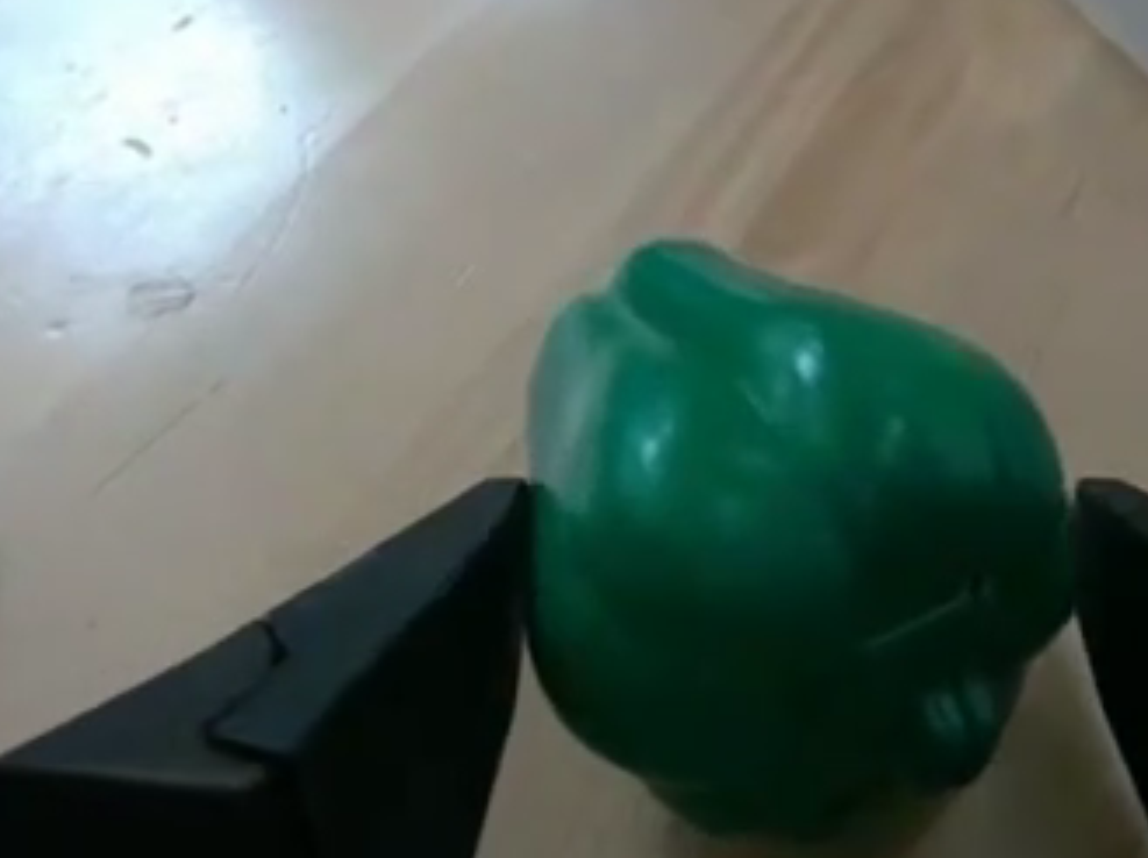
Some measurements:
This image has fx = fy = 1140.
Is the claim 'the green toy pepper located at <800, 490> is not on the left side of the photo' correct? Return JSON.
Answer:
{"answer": "yes"}
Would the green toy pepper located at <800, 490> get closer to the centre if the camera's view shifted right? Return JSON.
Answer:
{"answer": "yes"}
